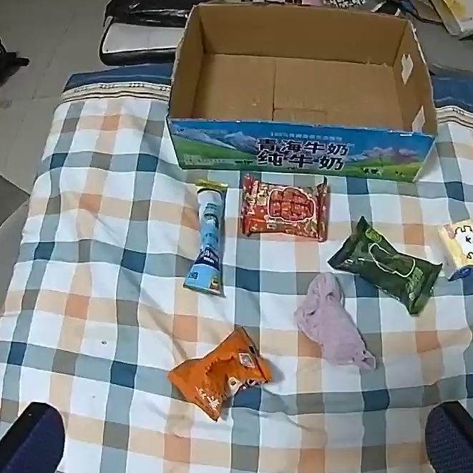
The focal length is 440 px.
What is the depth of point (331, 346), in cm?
48.0
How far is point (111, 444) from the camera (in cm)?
45.1
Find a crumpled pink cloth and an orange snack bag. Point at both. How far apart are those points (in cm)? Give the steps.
Crumpled pink cloth: pixel (332, 320), depth ≈ 48.1 cm
Orange snack bag: pixel (221, 373), depth ≈ 45.0 cm
Offset across the image ≈ 13.3 cm
Depth offset = 48.1 − 45.0 = 3.1 cm
Straight-line distance = √(offset across the image² + depth offset²) = √(13.3² + 3.1²) = 13.7 cm
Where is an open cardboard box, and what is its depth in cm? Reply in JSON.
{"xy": [302, 148], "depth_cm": 53.3}
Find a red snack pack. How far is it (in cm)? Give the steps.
Position in the image: (284, 207)
Edge pixels: (240, 204), (327, 210)
Size in pixels = √((327 − 240)² + (210 − 204)²) = 87 px
True size ≈ 11.2 cm
Depth = focal length × true size / size in pixels = 440 × 11.2 / 87 = 56.6 cm
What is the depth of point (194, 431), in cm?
45.2
